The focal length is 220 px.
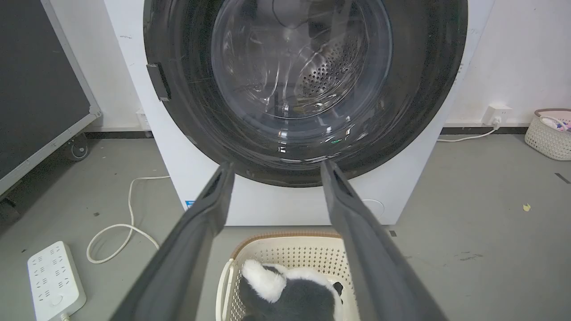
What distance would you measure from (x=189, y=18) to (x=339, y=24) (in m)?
0.241

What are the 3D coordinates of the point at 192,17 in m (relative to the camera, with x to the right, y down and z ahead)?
(-0.137, -0.209, 0.322)

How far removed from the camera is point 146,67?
1.098ft

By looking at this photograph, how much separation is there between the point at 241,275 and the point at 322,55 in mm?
460

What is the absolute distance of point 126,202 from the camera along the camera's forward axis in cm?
77.0

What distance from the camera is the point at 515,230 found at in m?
0.630

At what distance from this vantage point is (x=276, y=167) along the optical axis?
45.6cm

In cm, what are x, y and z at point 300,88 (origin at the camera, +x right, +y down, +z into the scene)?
(3.5, -13.4, 43.7)

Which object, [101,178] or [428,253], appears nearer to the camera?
[428,253]

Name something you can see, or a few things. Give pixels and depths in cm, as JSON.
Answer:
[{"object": "steel drum", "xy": [329, 71], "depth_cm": 41.6}]

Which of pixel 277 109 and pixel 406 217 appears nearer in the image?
pixel 277 109

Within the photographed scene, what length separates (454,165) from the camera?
884 millimetres

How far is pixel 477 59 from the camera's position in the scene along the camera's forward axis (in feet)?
2.783

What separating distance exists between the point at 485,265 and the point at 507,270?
0.055 m

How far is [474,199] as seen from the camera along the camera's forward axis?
73.5cm

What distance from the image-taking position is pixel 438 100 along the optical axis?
0.352 metres

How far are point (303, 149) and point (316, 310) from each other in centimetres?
30.1

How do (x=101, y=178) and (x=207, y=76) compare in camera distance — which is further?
(x=101, y=178)
